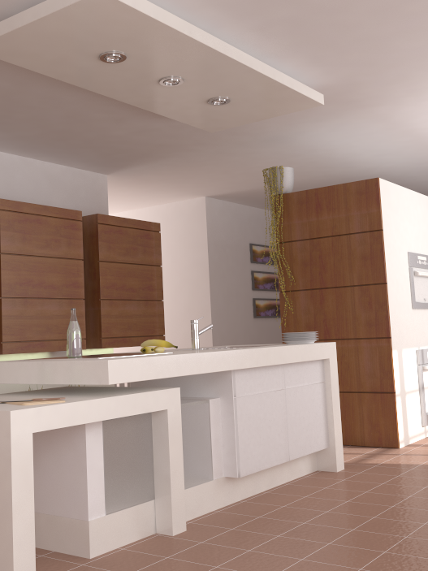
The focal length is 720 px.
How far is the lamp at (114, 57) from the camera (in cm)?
379.6
